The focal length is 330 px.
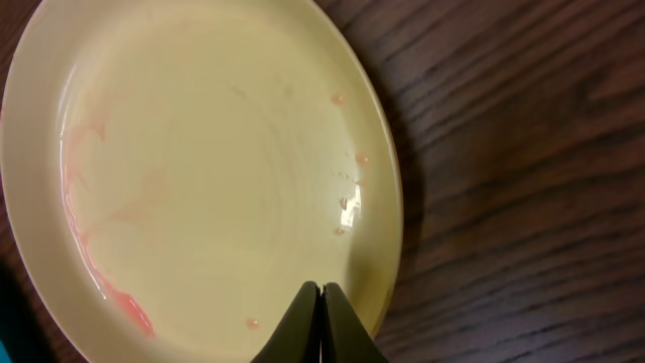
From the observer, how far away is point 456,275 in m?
0.12

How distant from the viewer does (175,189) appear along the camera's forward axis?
0.14 m

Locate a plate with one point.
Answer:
[202, 151]

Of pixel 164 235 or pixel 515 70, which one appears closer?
pixel 515 70

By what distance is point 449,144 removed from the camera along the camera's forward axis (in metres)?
0.11

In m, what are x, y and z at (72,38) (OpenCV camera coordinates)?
(-0.111, -0.063, 0.145)

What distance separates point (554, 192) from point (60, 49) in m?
0.21

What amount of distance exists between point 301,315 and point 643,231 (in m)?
0.10

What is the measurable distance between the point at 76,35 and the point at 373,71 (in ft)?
0.44

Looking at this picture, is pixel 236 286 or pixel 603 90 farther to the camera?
pixel 236 286

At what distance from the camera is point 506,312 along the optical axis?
11.1 cm

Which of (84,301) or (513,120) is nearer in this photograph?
(513,120)

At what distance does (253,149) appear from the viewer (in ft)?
0.41

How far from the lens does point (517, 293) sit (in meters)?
0.11

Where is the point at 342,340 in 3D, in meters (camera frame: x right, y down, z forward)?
(0.004, 0.030, 0.061)

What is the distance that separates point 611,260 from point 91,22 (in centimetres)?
21.3

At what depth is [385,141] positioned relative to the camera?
0.362ft

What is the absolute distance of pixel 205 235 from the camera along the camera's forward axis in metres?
0.14
